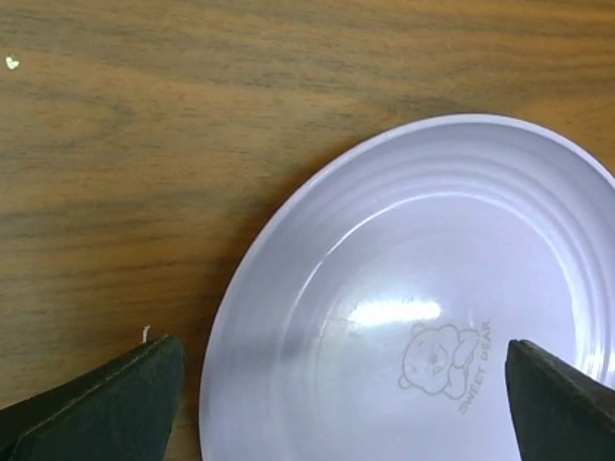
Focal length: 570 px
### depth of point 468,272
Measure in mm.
226 mm

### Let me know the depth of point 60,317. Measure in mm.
192 mm

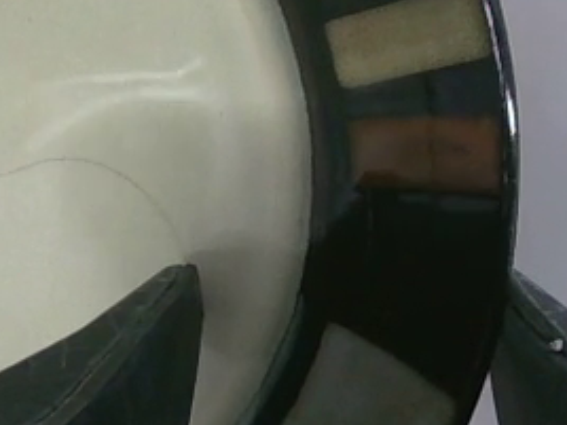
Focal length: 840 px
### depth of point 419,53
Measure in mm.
130 mm

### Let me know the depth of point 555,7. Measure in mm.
156 mm

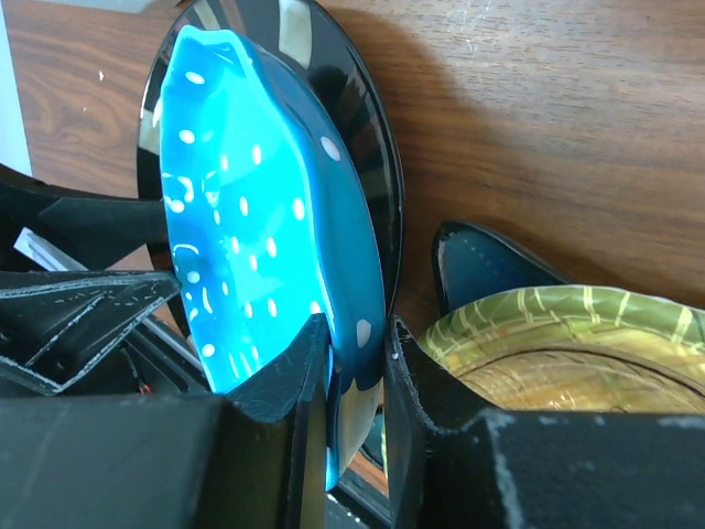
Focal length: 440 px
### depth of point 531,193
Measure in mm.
179 mm

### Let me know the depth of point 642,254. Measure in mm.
160 mm

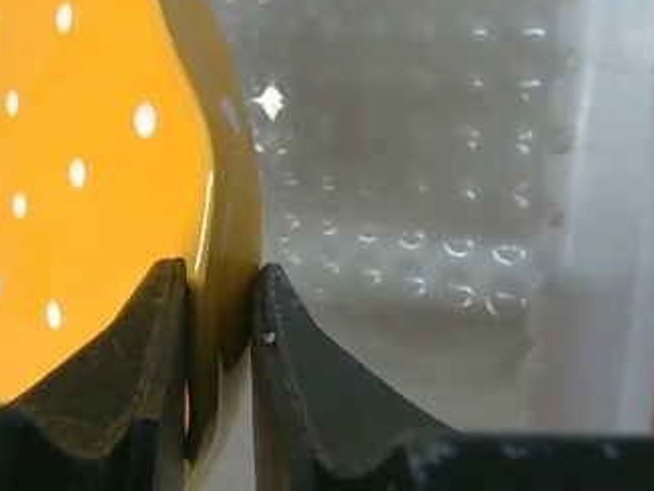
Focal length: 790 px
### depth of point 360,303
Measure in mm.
316 mm

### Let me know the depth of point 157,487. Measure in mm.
73 mm

